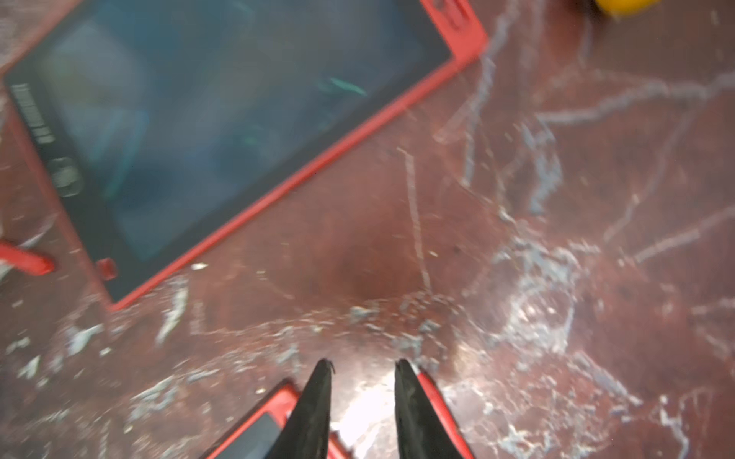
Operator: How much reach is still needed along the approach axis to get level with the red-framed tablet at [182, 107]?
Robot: 7.8 centimetres
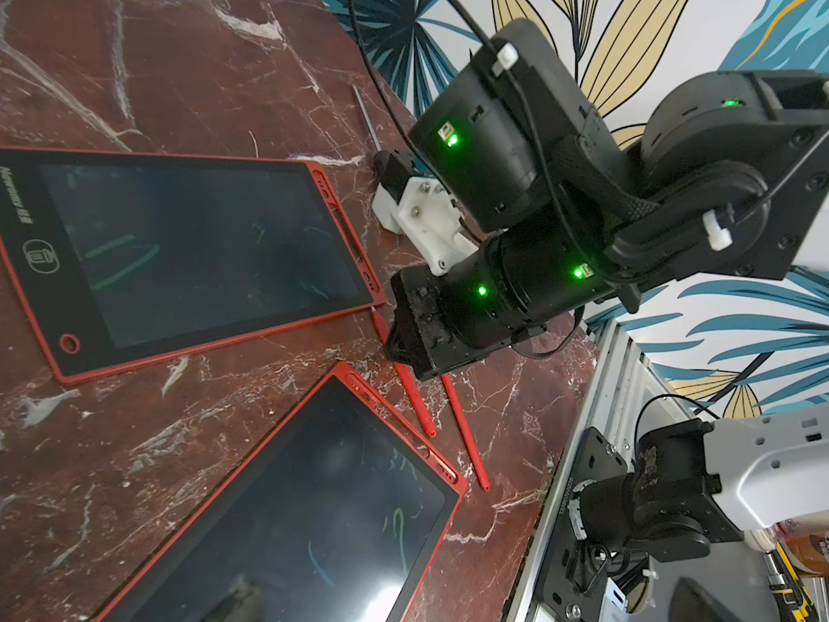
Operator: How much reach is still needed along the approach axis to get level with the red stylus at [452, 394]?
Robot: 26.5 centimetres
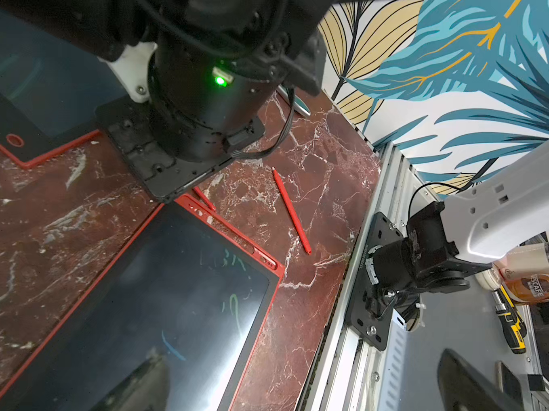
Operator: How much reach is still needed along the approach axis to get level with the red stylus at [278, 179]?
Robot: 27.7 centimetres
